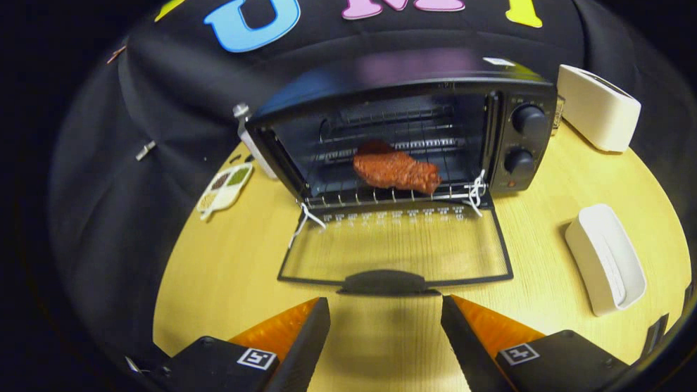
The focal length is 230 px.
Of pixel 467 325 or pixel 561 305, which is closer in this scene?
pixel 467 325

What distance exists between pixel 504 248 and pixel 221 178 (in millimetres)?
626

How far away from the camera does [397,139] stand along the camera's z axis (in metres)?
0.363

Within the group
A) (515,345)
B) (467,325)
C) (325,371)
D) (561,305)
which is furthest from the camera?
(325,371)

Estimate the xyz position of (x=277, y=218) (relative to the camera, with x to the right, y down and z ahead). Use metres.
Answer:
(-0.124, 0.042, 0.382)

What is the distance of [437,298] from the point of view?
20.7cm

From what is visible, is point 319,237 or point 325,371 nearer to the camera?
point 325,371

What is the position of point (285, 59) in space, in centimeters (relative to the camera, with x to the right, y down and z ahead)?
(-20.4, -46.3, 55.0)

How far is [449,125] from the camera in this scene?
0.348 metres

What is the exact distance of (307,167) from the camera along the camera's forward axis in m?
0.328

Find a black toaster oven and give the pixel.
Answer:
[410,131]

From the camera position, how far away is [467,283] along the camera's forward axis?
0.203 m

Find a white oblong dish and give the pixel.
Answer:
[606, 257]

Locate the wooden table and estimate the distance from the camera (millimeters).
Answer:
[382,377], 163 millimeters

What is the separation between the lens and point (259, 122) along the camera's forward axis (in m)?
0.229

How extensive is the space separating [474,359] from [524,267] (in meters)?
0.183

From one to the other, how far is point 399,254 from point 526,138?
8.18 inches

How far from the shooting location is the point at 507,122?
0.170 meters

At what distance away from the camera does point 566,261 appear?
16.3cm

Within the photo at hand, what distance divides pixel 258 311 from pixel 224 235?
20.5 centimetres

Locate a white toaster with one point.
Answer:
(597,117)
